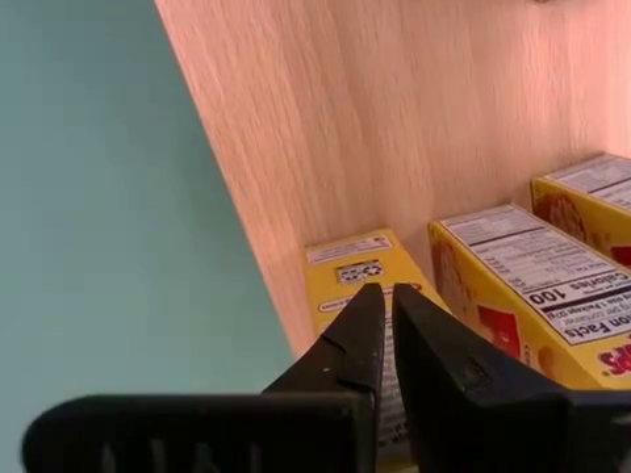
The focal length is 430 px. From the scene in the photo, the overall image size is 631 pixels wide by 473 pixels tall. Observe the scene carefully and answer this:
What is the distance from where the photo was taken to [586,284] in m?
0.129

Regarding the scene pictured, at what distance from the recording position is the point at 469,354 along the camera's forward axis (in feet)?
0.222

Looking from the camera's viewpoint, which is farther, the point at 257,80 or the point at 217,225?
the point at 217,225

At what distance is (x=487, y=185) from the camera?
20.1 cm

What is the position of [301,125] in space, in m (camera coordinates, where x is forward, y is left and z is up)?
(0.183, 0.005, 0.047)

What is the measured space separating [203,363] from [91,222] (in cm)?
9.8

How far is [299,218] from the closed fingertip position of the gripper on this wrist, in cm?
9.5

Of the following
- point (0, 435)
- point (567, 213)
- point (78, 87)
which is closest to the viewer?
point (567, 213)

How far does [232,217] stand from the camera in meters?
0.233

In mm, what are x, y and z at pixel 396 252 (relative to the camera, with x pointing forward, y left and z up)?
(172, -33, -7)

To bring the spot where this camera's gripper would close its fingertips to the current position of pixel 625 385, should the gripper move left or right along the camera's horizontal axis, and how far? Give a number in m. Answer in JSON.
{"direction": "right", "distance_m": 0.051}

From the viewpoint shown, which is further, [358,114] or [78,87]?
[78,87]

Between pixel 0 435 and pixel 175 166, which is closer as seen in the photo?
pixel 175 166

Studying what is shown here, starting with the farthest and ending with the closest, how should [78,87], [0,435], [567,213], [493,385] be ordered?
[0,435] > [78,87] > [567,213] > [493,385]

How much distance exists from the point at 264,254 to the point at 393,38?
10.8 centimetres

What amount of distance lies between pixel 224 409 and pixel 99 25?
0.214m

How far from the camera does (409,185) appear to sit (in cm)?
19.6

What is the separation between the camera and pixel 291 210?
0.635 feet

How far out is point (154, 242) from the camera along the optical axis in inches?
9.13

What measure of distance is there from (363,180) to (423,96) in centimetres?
4.5

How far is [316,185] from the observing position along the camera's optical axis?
191 mm

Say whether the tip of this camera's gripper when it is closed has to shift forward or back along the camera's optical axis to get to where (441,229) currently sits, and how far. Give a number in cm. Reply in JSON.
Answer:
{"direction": "forward", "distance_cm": 8.2}

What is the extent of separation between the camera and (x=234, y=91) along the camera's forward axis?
0.577 ft

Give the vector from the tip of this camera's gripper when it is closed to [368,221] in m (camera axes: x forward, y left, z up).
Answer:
(0.092, -0.003, 0.025)

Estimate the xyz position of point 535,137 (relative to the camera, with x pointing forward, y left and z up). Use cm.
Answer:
(19.6, -10.5, 4.7)

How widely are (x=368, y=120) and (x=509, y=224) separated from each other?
7.7 centimetres

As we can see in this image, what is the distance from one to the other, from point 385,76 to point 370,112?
16 mm
